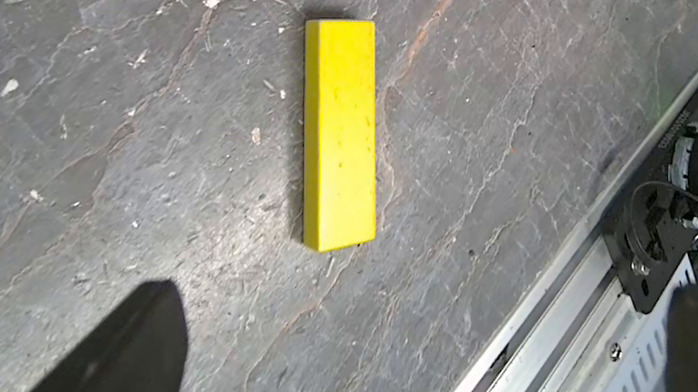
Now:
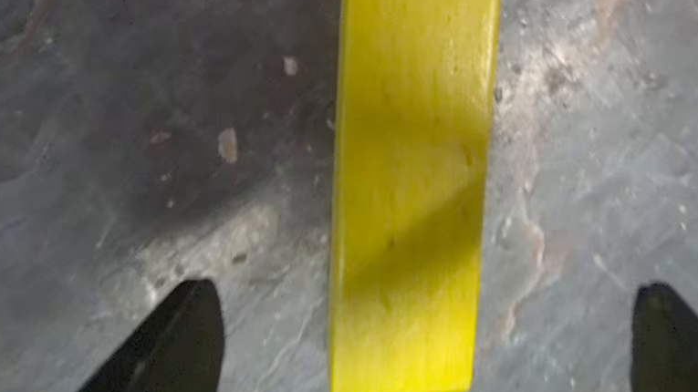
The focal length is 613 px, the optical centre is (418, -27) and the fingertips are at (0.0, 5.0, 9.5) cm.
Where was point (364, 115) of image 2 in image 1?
[326, 106]
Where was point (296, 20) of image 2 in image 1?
[285, 72]
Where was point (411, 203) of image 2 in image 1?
[347, 146]
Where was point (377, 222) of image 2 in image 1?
[333, 156]
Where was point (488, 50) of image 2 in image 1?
[372, 76]
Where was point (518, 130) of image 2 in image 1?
[379, 118]
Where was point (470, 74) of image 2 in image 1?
[366, 87]
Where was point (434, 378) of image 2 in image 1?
[360, 233]
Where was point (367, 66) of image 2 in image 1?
[326, 85]
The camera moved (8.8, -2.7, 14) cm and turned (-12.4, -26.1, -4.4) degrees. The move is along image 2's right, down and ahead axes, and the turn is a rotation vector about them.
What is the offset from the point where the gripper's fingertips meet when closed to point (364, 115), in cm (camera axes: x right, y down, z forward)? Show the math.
In image 1: (326, 106)
Lens distortion: small
Corrected for the turn = (326, 106) rotated by (12.4, 26.1, 4.4) degrees = (607, -25)
Disparity in x = 607 - 364 = 243 px
Pixels from centre = 607 - 418 = 189 px
Depth = (focal length · move right - pixels from centre · move ahead) / disparity = (613 · 8.8 - 189 · 14) / 243 = (5394.4 - 2646) / 243 = 2748.4 / 243 = 11.3 cm
Right of the camera = (x - centre x) · depth / focal length = (364 - 418) · 11.3 / 613 = -1.0 cm
Down from the camera = (y - centre y) · depth / focal length = (115 - (-27)) · 11.3 / 613 = 2.6 cm
Offset = (right, down, depth) - fingertips = (-1.0, 2.6, 11.3) - (0.0, 5.0, 9.5) = (-1.0, -2.4, 1.8) cm
Between the fingers? no
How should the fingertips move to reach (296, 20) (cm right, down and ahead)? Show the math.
In image 1: (285, 72)
Lens distortion: small
Corrected for the turn = (285, 72) rotated by (12.4, 26.1, 4.4) degrees = (568, -63)
Disparity in x = 568 - 296 = 272 px
Pixels from centre = 568 - 418 = 150 px
Depth = (focal length · move right - pixels from centre · move ahead) / disparity = (613 · 8.8 - 150 · 14) / 272 = (5394.4 - 2100) / 272 = 3294.4 / 272 = 12.1 cm
Right of the camera = (x - centre x) · depth / focal length = (296 - 418) · 12.1 / 613 = -2.4 cm
Down from the camera = (y - centre y) · depth / focal length = (20 - (-27)) · 12.1 / 613 = 0.9 cm
Offset = (right, down, depth) - fingertips = (-2.4, 0.9, 12.1) - (0.0, 5.0, 9.5) = (-2.4, -4.1, 2.6) cm
Between the fingers? no
